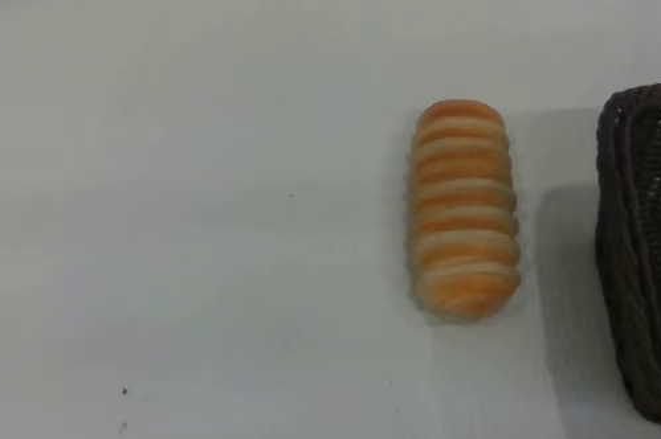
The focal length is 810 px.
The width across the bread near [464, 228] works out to 6.3 centimeters.
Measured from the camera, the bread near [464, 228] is 47.5 centimeters away.
